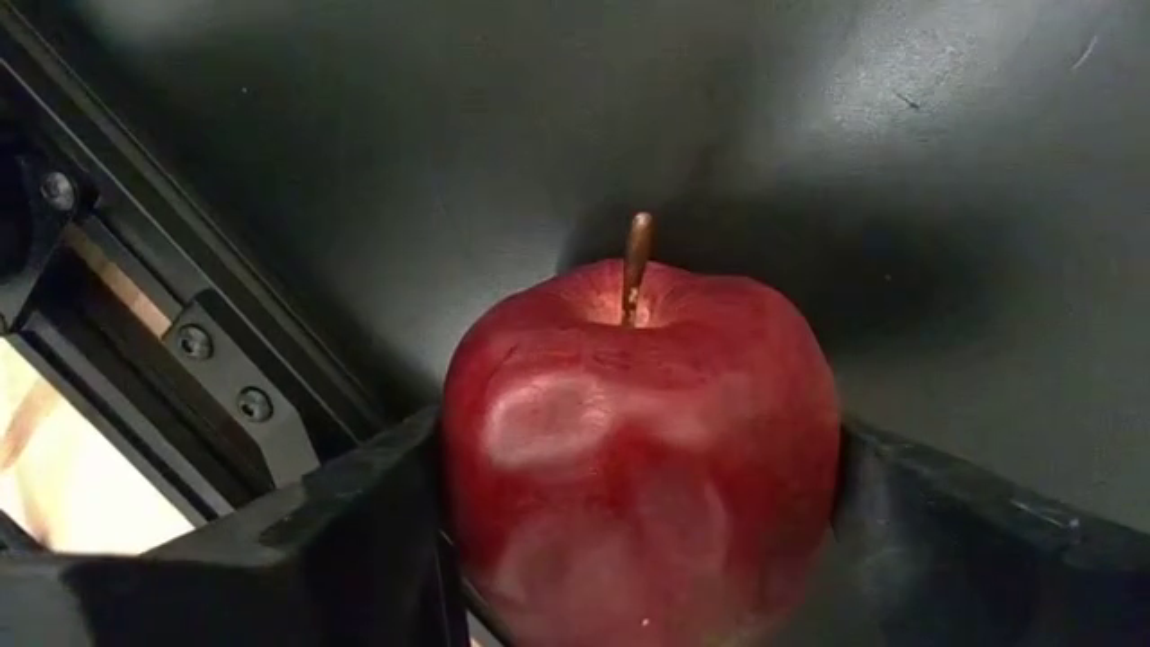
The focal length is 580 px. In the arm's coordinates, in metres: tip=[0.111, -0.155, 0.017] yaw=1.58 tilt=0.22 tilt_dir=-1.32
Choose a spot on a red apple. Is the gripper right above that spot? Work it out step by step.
Red apple: at (640, 439)
Spot straight below the gripper: (633, 430)
Offset right in the image ≈ 0.005 m
Offset up in the image ≈ 0.017 m
Image right, in the arm's axes = (cos(yaw), sin(yaw)) = (cos(1.58), sin(1.58)) = (-0.009, 1.000)
Image up, in the arm's axes = (-sin(yaw), cos(yaw)) = (-1.000, -0.009)
Move = offset right * image right + offset up * image up = 0.005 * (-0.009, 1.000) + 0.017 * (-1.000, -0.009) = (-0.017, 0.005) m
New position = tip + move = (0.111, -0.155) + (-0.017, 0.005) = (0.094, -0.150) m
Length of the move = sqrt((-0.017)^2 + 0.005^2) = 0.018 m
Lined up (within 0.02 m)? 0.018 < 0.02, so yes
